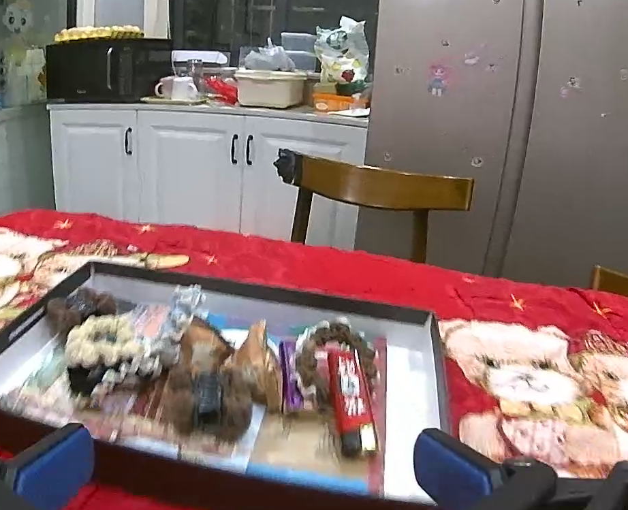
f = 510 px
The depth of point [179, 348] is 0.3 m.
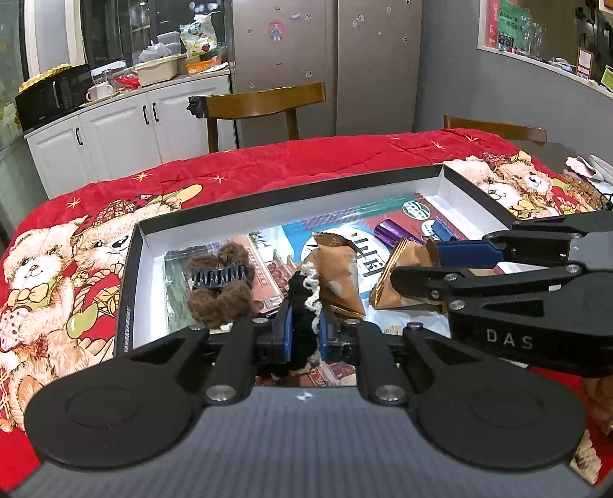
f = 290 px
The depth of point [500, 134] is 0.6 m.
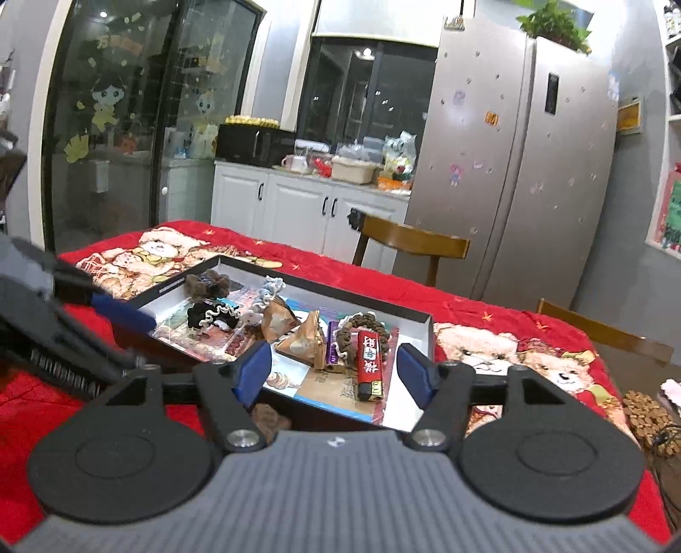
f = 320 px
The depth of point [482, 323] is 0.5 m.
